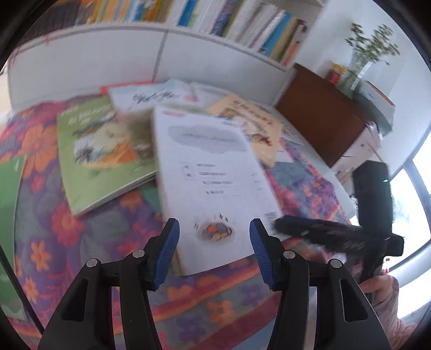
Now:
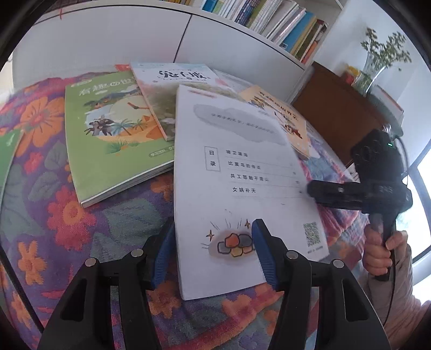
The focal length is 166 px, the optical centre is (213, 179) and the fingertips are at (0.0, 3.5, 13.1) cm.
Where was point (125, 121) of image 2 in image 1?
[102, 149]
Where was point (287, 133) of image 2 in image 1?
[251, 143]
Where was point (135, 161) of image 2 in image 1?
[109, 183]
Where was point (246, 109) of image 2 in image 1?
[211, 124]
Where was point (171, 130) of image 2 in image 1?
[142, 154]
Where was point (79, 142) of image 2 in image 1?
[70, 168]
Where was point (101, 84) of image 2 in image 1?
[85, 112]
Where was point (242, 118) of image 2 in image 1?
[208, 133]
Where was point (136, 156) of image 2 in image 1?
[110, 178]
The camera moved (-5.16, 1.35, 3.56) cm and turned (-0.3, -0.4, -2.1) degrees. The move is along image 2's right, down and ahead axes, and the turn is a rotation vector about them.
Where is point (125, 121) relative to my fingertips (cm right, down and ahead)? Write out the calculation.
In image 1: (102, 149)
Lens distortion: too large to triangulate
Estimated depth ~ 14.1 cm
Right of the camera ~ -8.8 cm
Down from the camera ~ -5.8 cm
Offset = (right, down, depth) - fingertips = (-8.8, -5.8, 14.1) - (0.0, 3.5, 13.1) = (-8.8, -9.3, 1.0) cm
Would the fingertips close on that exact spot? no
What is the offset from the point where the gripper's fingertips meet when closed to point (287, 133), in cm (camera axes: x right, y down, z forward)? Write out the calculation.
In image 1: (251, 143)
Lens distortion: too large to triangulate
Estimated depth ~ 26.4 cm
Right of the camera ~ 12.9 cm
Down from the camera ~ -8.0 cm
Offset = (right, down, depth) - fingertips = (12.9, -8.0, 26.4) - (0.0, 3.5, 13.1) = (12.9, -11.5, 13.3) cm
Would the fingertips close on that exact spot? no
